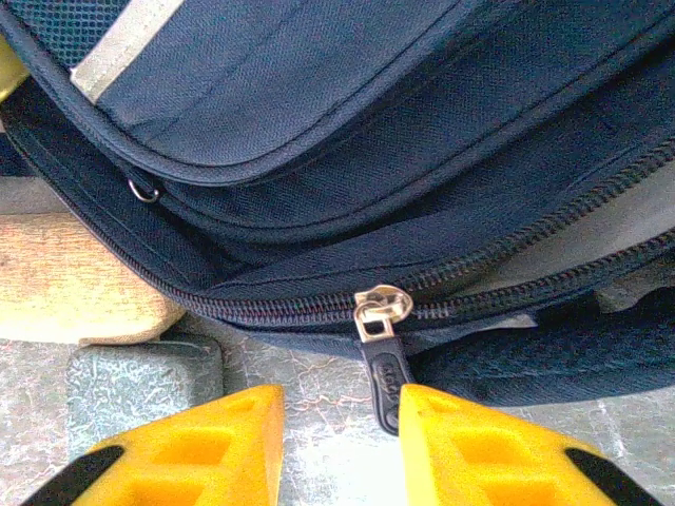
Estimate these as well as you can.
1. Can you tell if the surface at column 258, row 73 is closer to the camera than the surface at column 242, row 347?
Yep
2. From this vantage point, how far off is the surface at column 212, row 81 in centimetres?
11.6
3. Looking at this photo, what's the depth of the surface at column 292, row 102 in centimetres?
11.5
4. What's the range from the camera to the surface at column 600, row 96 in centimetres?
11.6
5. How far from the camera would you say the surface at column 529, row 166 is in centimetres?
12.2
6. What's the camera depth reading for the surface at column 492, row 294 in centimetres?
10.1
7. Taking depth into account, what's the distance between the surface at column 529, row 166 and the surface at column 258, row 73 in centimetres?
8.3
